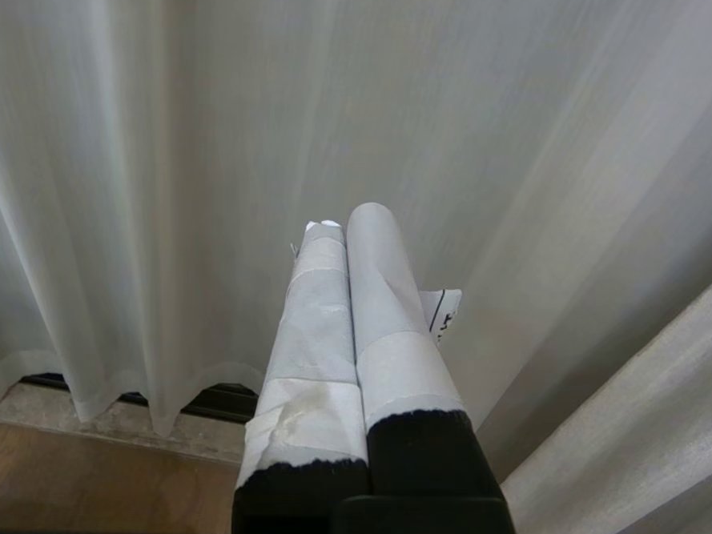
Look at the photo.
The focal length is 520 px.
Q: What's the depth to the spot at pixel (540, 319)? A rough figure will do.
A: approximately 0.60 meters
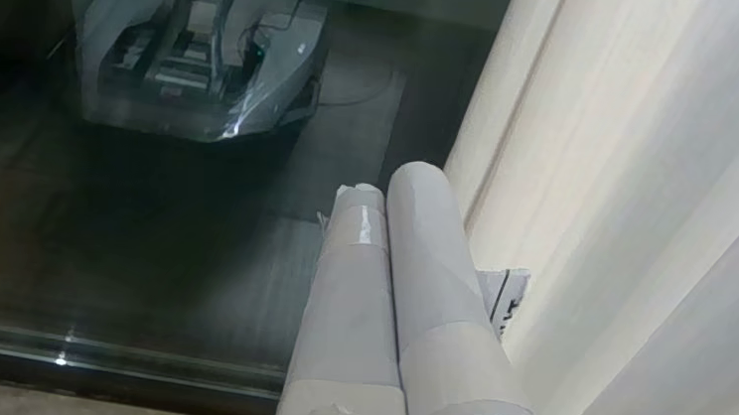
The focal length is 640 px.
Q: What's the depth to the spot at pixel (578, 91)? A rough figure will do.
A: approximately 0.42 meters
